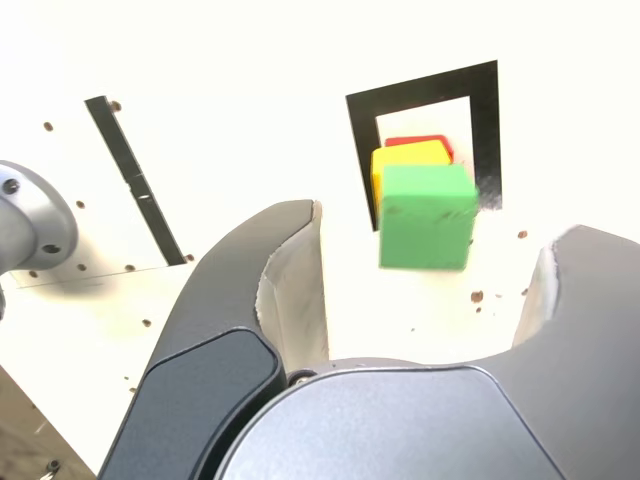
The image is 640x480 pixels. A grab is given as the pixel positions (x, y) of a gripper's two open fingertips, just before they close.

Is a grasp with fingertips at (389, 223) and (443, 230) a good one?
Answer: No

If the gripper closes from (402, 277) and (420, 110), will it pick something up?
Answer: Yes

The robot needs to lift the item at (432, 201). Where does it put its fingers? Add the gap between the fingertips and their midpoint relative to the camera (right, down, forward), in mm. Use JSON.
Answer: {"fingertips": [[356, 201], [484, 205]], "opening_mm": 61, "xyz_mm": [50, -18, 188]}

